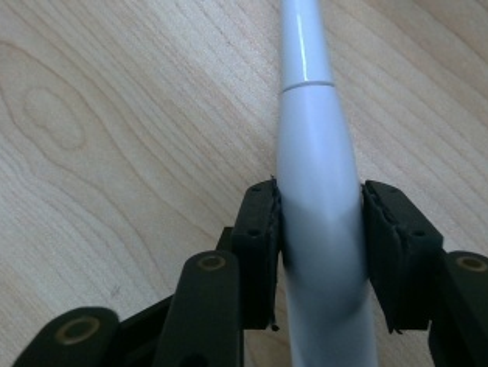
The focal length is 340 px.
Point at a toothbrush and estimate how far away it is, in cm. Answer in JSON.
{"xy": [316, 179], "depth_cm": 8.5}
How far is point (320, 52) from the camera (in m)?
0.088
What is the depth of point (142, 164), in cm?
11.1
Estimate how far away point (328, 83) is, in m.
0.088
